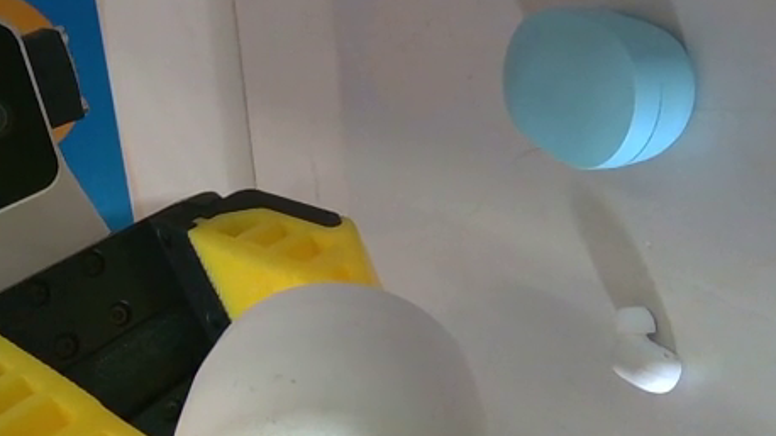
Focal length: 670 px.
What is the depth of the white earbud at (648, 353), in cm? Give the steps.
Actual span ~ 2.5 cm
Edge pixels: (648, 311), (648, 391)
Span in pixels = 391 - 311 = 80 px
Depth = focal length * actual span / span in pixels = 670 * 2.5 / 80 = 20.9 cm
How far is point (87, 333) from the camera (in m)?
0.168
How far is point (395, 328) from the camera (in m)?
0.077
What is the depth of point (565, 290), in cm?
24.6
